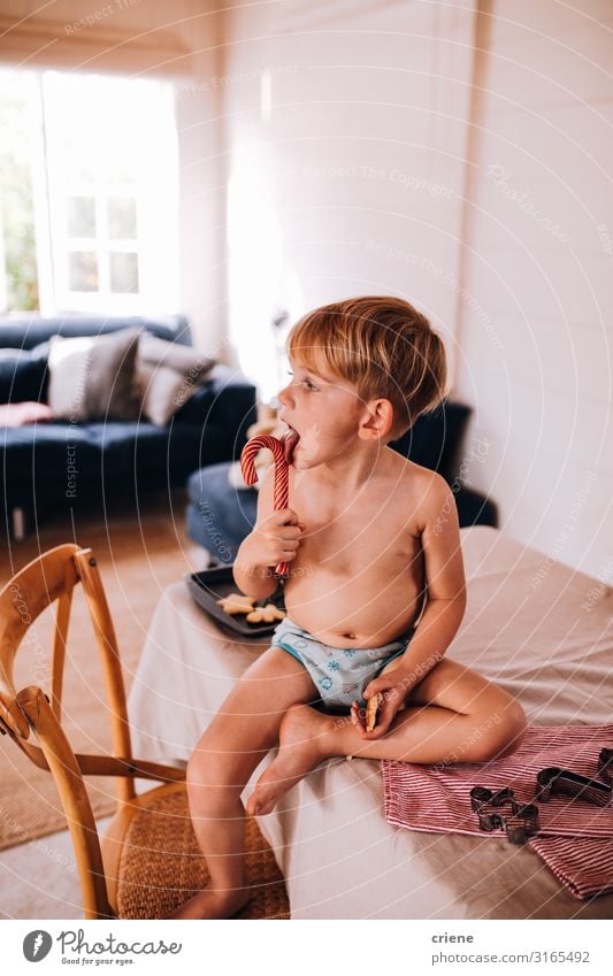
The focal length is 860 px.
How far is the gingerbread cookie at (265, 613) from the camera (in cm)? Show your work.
Opposite edges: (245, 616), (284, 612)
Real span parallel to the image plane ~ 5.0 cm
Span in pixels = sqrt((284 - 245)**2 + (616 - 612)**2) = 39 px
Depth = focal length * real span / span in pixels = 860 * 5.0 / 39 = 110.3 cm
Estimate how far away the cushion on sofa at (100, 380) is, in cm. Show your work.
Opposite edges: (94, 336), (94, 421)
Real span parallel to the image plane ~ 26.8 cm
Span in pixels = 421 - 336 = 85 px
Depth = focal length * real span / span in pixels = 860 * 26.8 / 85 = 271.2 cm
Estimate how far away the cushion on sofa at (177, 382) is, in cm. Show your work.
Opposite edges: (159, 338), (159, 426)
Real span parallel to the image plane ~ 28.3 cm
Span in pixels = 426 - 338 = 88 px
Depth = focal length * real span / span in pixels = 860 * 28.3 / 88 = 276.6 cm
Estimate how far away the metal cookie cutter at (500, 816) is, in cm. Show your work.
Opposite edges: (469, 799), (539, 826)
Real span parallel to the image plane ~ 6.5 cm
Span in pixels = sqrt((539 - 469)**2 + (826 - 799)**2) = 75 px
Depth = focal length * real span / span in pixels = 860 * 6.5 / 75 = 74.5 cm
